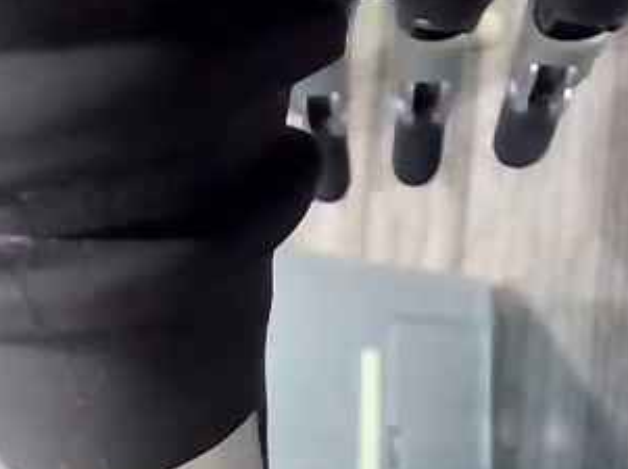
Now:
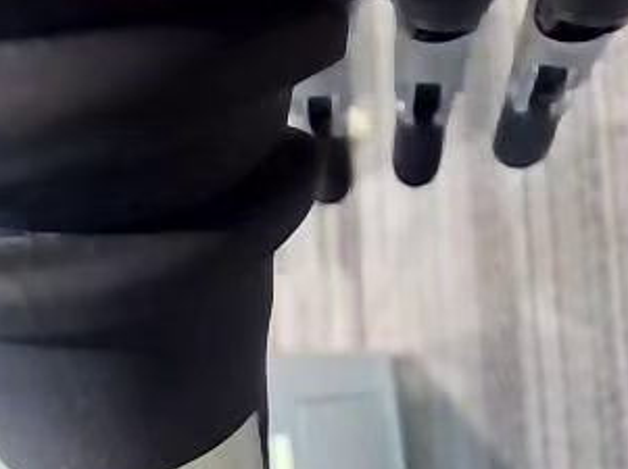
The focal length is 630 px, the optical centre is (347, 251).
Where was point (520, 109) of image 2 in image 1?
on the gripper
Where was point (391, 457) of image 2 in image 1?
[477, 388]
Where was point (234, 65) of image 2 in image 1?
on the gripper
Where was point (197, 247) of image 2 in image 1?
on the gripper
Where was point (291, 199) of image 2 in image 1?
on the gripper
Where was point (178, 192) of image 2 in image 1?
on the gripper
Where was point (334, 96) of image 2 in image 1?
on the gripper
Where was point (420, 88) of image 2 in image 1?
on the gripper
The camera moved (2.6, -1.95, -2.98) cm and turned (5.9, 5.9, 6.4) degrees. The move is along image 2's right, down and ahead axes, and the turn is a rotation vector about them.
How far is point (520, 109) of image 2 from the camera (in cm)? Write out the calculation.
In image 1: it moves with the camera, so can't triangulate
Estimated depth ≈ 16.0 cm
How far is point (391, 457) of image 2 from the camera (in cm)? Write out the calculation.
In image 1: (477, 388)
Lens distortion: small
Without the rotation = (477, 388) rotated by (-5.9, -5.9, -6.4) degrees = (431, 443)
Disparity in x = 431 - 391 = 40 px
Pixels from centre = 431 - 347 = 84 px
Depth = (focal length × move right - pixels from centre × move ahead) / disparity = (630 × 2.6 - 84 × (-2.98)) / 40 = (1638 - (-250.32)) / 40 = 1888.32 / 40 = 47.2 cm
